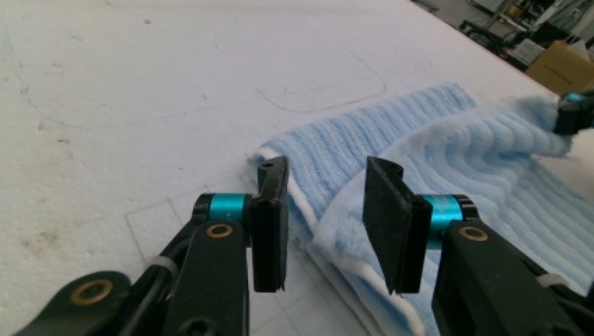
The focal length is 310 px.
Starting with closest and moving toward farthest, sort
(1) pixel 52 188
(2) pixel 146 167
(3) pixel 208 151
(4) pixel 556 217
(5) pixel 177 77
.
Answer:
(1) pixel 52 188
(2) pixel 146 167
(3) pixel 208 151
(5) pixel 177 77
(4) pixel 556 217

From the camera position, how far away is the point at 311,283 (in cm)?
14.1

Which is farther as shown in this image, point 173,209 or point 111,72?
point 111,72

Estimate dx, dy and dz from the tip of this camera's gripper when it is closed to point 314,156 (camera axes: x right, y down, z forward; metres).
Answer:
(0.001, -0.014, 0.065)

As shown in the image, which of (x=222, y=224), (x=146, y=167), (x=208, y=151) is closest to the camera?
(x=222, y=224)

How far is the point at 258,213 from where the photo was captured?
0.242ft

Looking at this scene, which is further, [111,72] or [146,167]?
[111,72]

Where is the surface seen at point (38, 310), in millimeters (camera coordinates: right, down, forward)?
(-89, 49, 104)

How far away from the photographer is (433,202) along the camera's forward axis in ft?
0.27

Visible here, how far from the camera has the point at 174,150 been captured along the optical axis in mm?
168

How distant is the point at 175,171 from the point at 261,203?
0.10 metres

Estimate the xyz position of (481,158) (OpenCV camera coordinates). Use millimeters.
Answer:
(137, -7, 225)

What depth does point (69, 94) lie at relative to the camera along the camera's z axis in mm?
171

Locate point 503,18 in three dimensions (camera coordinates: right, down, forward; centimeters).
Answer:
(221.6, -160.4, 323.7)

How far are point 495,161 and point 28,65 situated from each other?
318mm

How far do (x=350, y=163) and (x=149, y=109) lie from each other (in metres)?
0.13

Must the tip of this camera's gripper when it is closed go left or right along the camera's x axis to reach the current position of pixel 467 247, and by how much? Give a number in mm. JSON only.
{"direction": "right", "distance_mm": 27}

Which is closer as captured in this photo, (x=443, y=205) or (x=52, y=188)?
(x=443, y=205)

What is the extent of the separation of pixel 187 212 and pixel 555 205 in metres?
0.28

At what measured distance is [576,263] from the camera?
207 mm

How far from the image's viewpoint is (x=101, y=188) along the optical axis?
0.14 meters

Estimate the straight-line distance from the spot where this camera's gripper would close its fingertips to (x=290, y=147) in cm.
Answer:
6.5

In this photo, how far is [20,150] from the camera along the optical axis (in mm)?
140

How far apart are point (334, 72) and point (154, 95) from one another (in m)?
0.17

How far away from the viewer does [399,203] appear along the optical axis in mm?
78

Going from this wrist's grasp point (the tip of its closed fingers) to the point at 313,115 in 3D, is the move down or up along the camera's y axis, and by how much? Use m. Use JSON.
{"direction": "up", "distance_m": 0.047}
